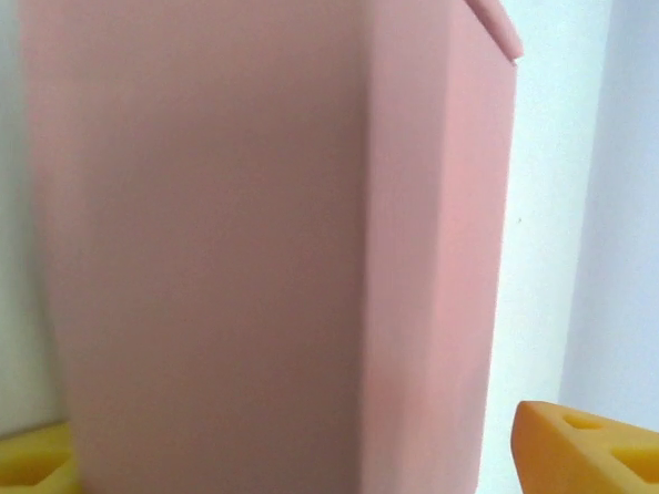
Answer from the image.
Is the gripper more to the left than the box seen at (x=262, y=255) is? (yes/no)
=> No
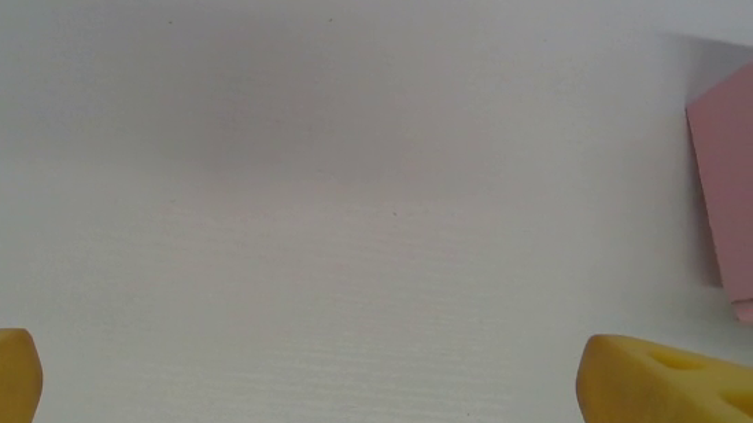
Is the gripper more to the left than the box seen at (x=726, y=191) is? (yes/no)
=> Yes
